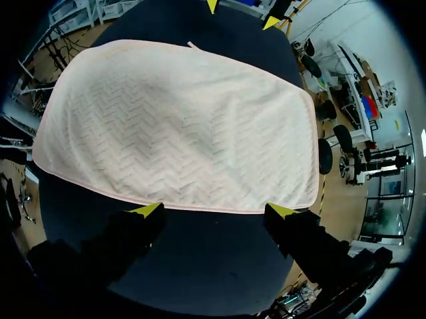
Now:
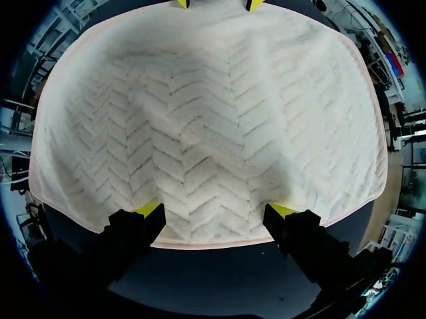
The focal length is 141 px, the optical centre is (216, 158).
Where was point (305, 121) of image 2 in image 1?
[247, 151]
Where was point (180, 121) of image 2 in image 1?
[183, 141]
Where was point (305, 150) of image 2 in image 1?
[244, 166]
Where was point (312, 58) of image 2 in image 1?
[265, 113]
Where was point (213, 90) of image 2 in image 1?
[202, 128]
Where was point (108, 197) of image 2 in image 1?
[127, 176]
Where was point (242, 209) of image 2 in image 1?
[207, 190]
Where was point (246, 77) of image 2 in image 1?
[220, 124]
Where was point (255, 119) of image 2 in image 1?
[220, 147]
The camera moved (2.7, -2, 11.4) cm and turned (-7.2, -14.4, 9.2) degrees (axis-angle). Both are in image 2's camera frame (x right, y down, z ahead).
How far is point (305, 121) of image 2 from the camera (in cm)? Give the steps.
Match in image 1: (247, 151)
Lens distortion: too large to triangulate
Estimated depth ~ 10.9 cm
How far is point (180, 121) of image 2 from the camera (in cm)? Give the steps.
Match in image 1: (183, 141)
Lens distortion: small
Without the rotation = (183, 141) rotated by (7.2, 14.4, -9.2) degrees = (215, 126)
Parallax in x = 215 - 180 = 35 px
Pixels from centre = 215 - 216 = -1 px
Depth = (focal length * move right - pixels from centre * move ahead) / parallax = (141 * 2.7 - (-1) * 11.4) / 35 = (380.7 - (-11.4)) / 35 = 392.1 / 35 = 11.2 cm
